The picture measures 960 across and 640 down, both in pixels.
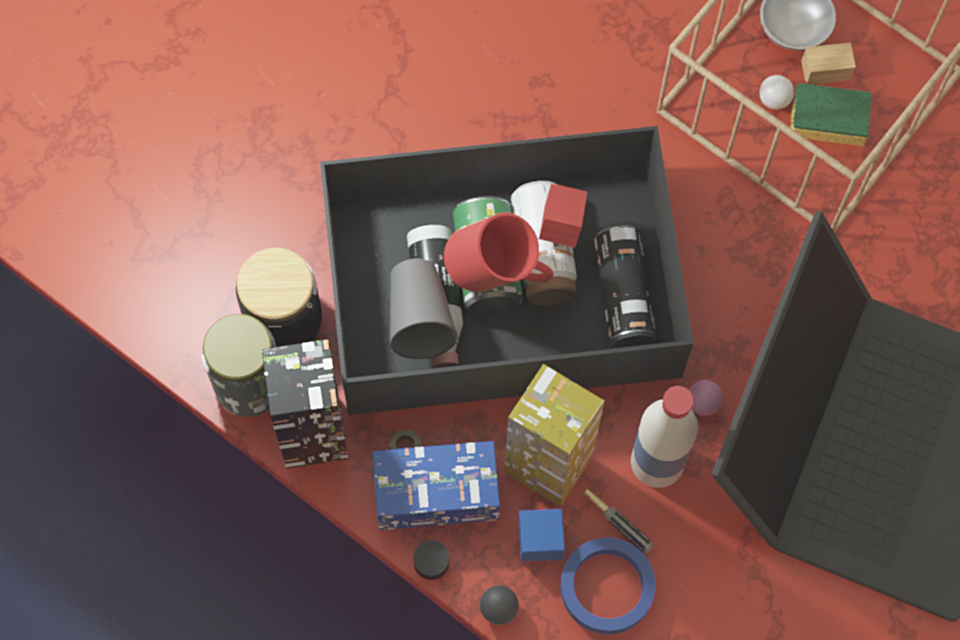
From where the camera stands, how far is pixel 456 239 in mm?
2263

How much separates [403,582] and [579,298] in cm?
73.2

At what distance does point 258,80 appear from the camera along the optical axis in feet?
8.08

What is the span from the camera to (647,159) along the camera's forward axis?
2391mm

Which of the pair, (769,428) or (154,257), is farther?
(154,257)

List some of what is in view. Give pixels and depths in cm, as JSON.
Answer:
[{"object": "can", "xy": [625, 286], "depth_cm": 231.9}, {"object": "cap", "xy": [431, 560], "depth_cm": 224.5}]

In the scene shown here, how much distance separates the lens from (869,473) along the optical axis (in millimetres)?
2294

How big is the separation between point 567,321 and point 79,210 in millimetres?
582

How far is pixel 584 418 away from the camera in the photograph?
2.10m

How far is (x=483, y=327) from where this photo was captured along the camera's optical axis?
7.735 ft

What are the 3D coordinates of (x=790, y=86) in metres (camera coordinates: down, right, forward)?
(-0.274, 0.364, 2.428)

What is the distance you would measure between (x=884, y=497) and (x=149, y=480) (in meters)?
1.16

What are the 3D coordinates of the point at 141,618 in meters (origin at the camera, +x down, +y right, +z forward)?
(0.422, -0.478, 2.922)

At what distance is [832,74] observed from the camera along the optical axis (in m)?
2.45

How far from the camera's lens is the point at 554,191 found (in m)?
2.31

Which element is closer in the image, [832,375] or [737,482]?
[737,482]

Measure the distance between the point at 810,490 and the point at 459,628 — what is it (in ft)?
2.58

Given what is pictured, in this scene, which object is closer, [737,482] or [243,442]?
[737,482]
